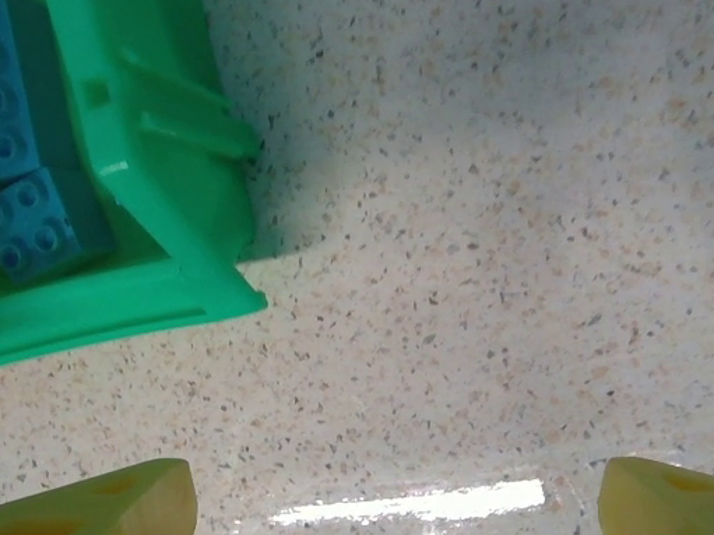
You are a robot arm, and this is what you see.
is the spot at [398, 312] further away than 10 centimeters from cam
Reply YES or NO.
YES.

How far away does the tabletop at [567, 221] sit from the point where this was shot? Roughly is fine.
Roughly 17 centimeters.

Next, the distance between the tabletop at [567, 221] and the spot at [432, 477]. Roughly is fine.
Roughly 10 centimeters.

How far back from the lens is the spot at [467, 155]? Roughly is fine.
Roughly 18 centimeters.

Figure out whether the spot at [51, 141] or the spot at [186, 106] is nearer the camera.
The spot at [186, 106].

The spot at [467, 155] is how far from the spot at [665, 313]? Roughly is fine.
Roughly 8 centimeters.

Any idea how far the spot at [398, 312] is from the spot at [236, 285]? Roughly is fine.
Roughly 6 centimeters.

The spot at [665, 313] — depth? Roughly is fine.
Roughly 16 centimeters.

